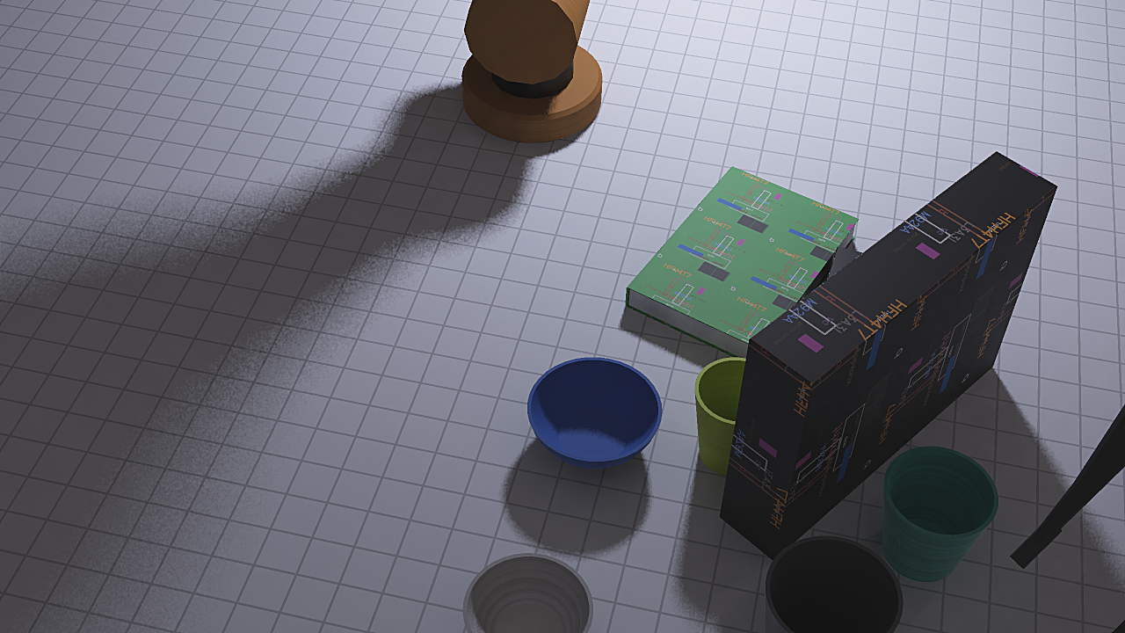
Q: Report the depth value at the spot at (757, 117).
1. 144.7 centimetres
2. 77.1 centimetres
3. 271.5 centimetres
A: 1.
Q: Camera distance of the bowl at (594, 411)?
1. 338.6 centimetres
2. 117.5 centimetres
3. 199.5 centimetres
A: 2.
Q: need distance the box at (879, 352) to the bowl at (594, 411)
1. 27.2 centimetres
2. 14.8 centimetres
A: 1.
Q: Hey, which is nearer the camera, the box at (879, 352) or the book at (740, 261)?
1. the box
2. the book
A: 1.
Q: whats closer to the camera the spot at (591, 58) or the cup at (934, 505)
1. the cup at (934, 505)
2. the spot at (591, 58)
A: 1.
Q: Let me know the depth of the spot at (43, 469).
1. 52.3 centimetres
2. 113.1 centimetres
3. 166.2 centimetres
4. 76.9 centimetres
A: 2.
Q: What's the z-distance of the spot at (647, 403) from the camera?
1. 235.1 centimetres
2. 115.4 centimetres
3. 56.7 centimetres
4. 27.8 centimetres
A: 2.
